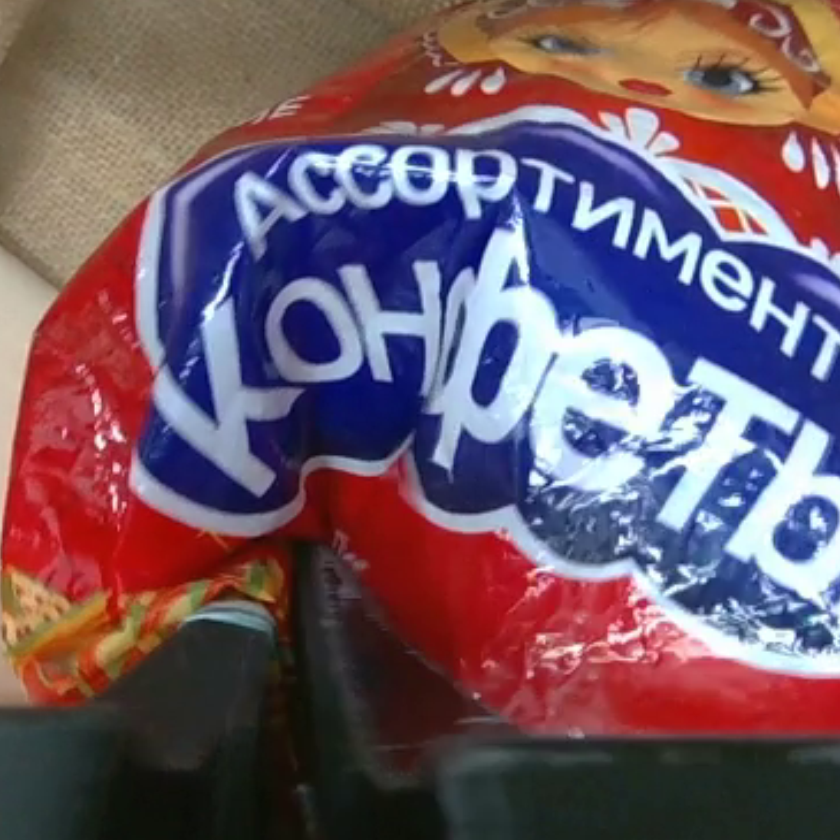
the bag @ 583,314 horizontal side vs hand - right
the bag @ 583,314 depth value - 0.100 meters
